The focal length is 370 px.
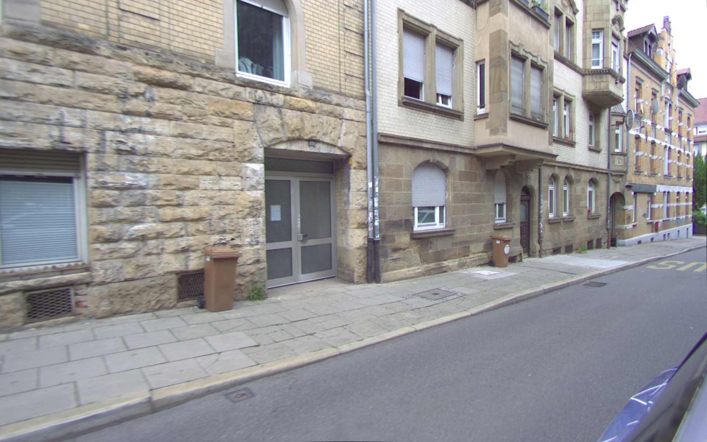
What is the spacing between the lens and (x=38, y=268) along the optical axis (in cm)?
458

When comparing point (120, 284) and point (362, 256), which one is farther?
point (362, 256)

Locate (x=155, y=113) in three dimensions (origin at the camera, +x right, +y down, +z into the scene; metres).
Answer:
(-2.79, -1.43, 5.27)

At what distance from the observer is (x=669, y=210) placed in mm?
27225

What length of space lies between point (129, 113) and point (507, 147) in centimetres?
893

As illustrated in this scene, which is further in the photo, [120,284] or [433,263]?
[433,263]

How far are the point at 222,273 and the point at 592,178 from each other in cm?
1849

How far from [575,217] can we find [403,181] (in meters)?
10.9

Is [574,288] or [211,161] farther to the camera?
[574,288]

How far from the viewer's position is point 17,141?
4.35 meters

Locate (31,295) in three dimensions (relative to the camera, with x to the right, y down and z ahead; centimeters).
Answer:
(-408, 97, 469)

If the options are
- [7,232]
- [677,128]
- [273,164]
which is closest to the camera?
[7,232]

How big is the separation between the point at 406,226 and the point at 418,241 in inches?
22.1

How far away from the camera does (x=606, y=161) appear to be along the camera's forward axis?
1821cm

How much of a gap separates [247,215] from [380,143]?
11.3 feet

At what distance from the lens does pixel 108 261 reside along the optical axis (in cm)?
496

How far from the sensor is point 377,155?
8.01 metres

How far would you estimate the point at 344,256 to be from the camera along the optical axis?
8.21m

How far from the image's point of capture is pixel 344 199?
8.12m

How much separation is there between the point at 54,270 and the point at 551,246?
14.9 metres

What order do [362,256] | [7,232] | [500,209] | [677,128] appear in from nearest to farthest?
[7,232]
[362,256]
[500,209]
[677,128]

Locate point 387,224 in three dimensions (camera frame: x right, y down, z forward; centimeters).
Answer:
(88, 17, 829)

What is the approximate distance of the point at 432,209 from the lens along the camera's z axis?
9833mm
